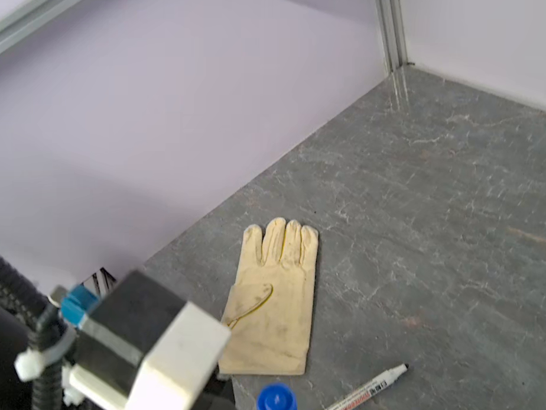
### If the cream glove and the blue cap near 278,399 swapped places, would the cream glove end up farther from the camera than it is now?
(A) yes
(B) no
(B) no

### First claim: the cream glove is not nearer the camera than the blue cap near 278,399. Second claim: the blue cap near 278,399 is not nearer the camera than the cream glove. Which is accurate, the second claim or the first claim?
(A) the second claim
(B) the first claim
(B) the first claim

